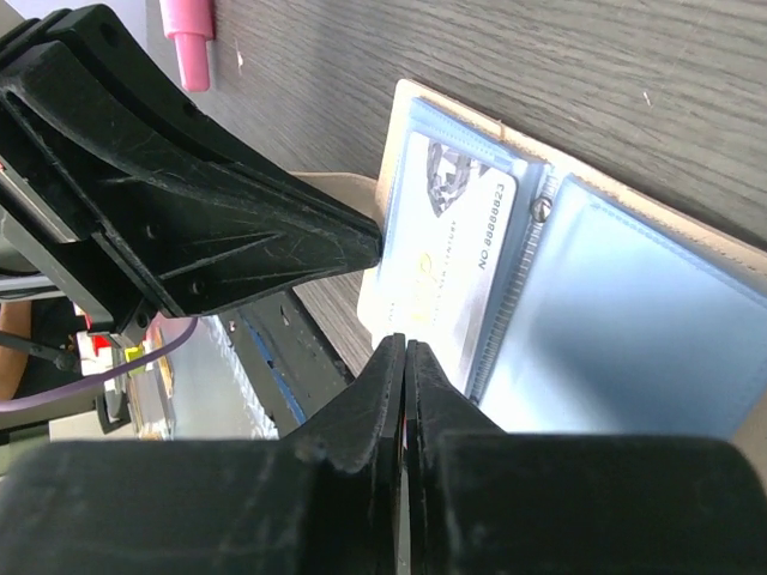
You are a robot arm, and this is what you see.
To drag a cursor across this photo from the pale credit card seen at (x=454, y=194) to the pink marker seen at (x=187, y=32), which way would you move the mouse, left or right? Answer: left
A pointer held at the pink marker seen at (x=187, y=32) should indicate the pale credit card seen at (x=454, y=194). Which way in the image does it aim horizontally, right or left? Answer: right
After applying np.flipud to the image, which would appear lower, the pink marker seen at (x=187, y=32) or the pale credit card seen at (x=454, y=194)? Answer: the pink marker
